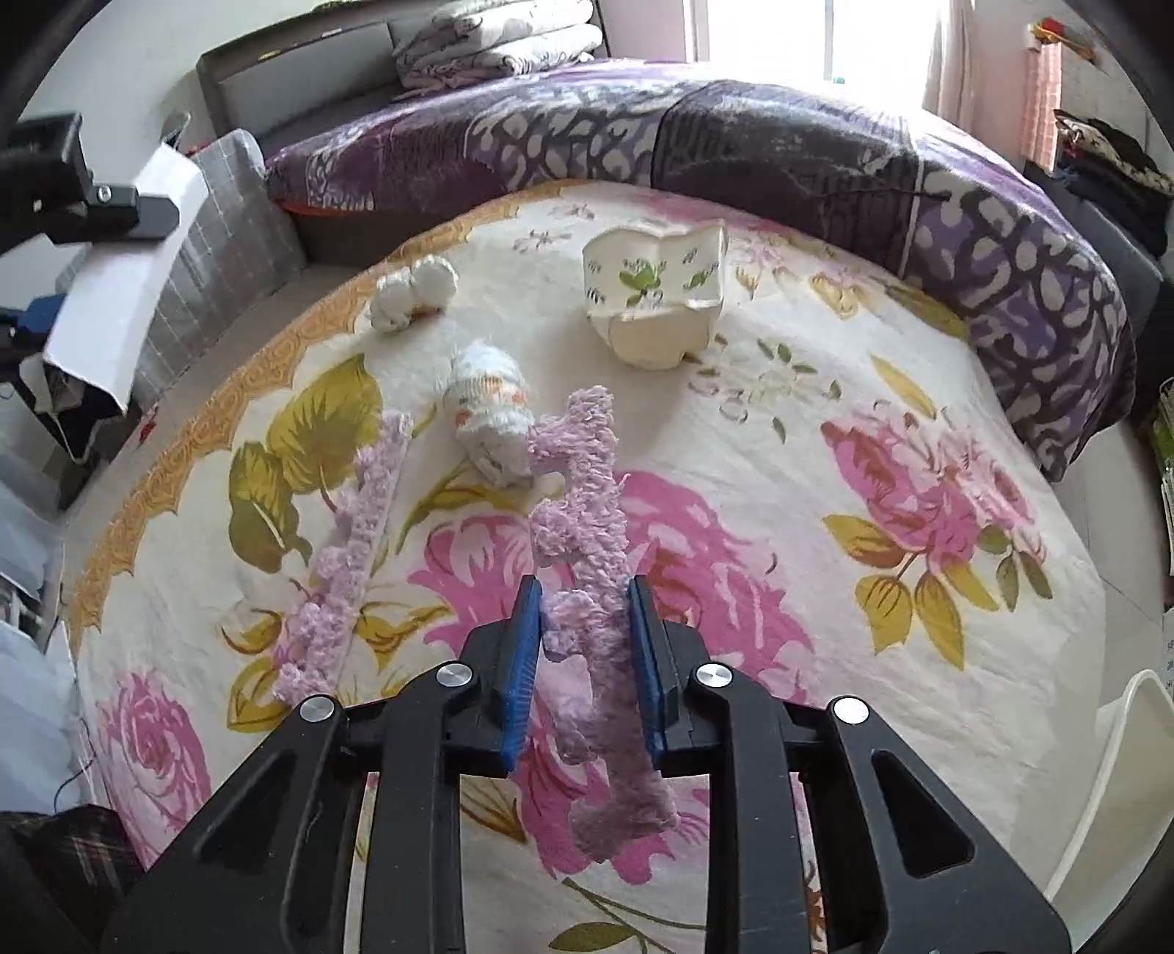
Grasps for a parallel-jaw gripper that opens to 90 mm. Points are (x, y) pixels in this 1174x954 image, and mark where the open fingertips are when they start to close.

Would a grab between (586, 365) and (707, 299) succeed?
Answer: No

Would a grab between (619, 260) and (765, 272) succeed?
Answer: No

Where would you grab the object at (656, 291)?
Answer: [[574, 311], [734, 315]]

